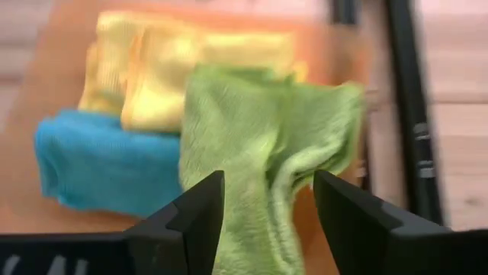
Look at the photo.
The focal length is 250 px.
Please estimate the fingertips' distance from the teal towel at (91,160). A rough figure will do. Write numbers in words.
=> Fifteen centimetres
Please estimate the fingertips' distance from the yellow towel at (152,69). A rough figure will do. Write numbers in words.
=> Fourteen centimetres
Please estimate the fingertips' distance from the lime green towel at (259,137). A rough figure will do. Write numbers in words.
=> Five centimetres
